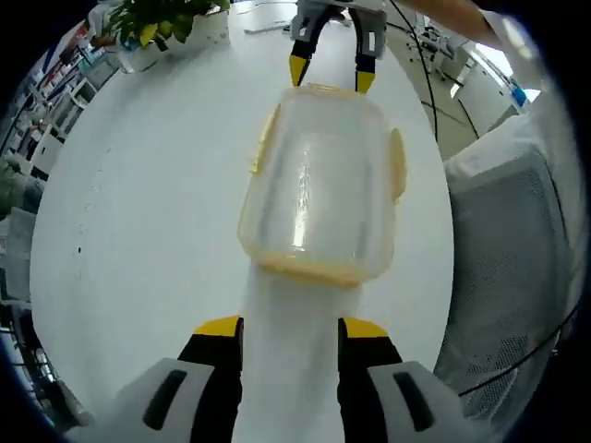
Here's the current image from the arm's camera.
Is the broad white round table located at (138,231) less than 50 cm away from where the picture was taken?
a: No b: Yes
b
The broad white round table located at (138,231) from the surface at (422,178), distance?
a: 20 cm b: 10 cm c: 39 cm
c
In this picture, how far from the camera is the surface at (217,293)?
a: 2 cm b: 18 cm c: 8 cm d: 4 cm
b
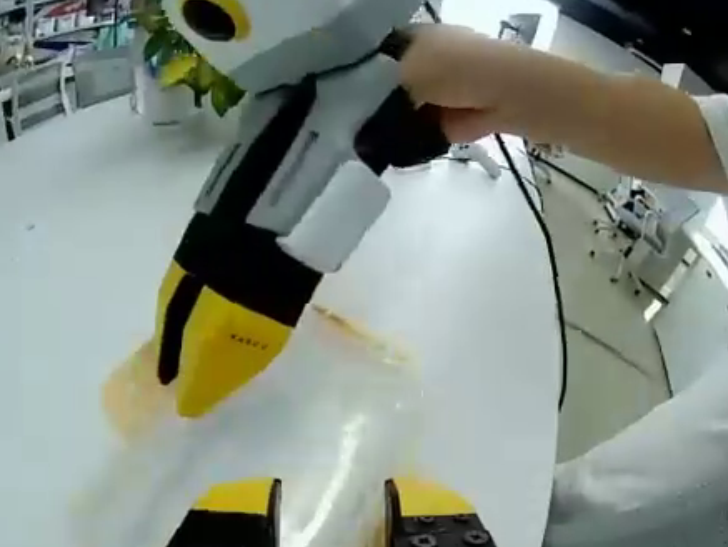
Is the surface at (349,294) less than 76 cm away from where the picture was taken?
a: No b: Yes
b
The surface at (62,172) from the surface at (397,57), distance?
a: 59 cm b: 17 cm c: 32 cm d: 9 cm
a
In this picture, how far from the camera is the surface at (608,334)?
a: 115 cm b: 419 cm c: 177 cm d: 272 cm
c
